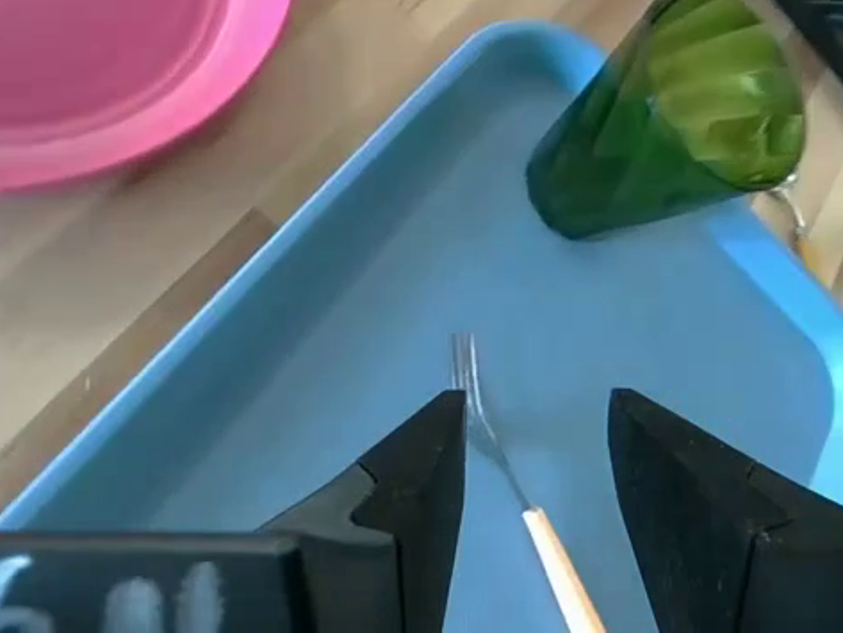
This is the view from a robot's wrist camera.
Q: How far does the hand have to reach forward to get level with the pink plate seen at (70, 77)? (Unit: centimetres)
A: 15.1 cm.
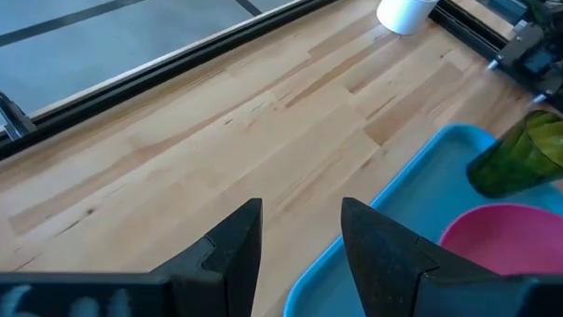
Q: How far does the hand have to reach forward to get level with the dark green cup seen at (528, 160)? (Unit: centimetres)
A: 25.1 cm.
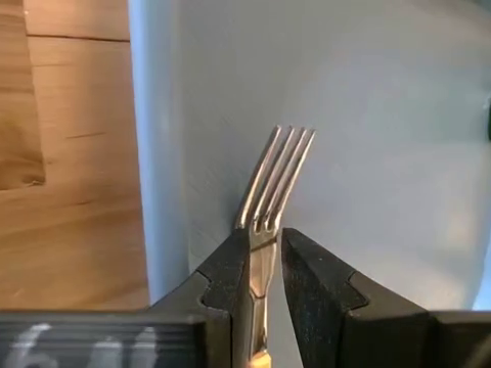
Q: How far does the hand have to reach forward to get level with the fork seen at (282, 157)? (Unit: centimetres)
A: 3.6 cm.
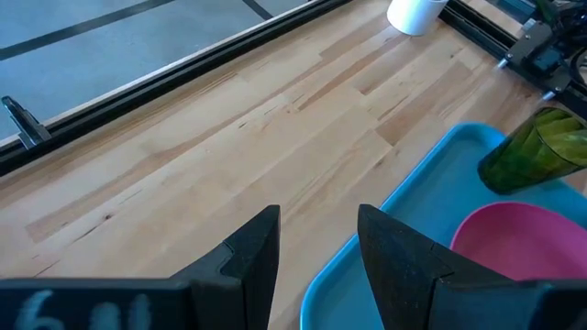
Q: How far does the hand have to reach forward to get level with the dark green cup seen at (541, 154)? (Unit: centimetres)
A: 25.2 cm.
